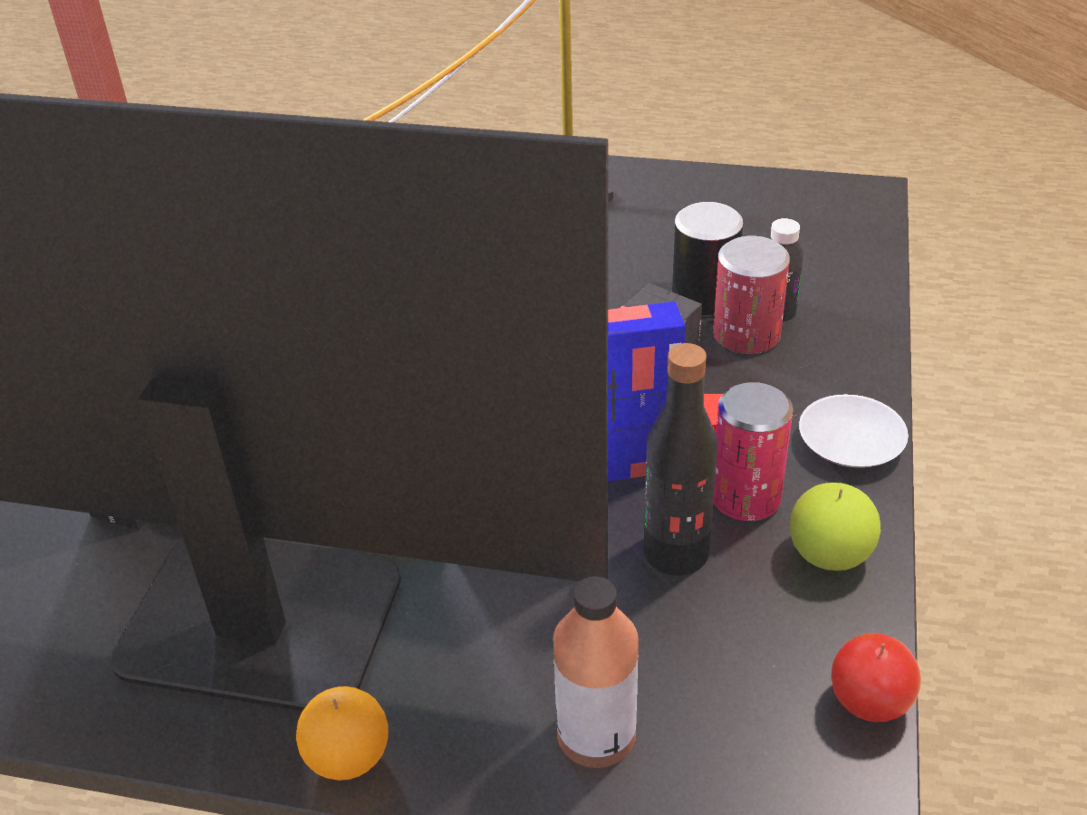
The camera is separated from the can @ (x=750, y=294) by 128.8 cm.
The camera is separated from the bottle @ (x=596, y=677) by 89.0 cm.
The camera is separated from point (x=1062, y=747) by 194.5 cm.
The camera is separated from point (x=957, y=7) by 372.7 cm.
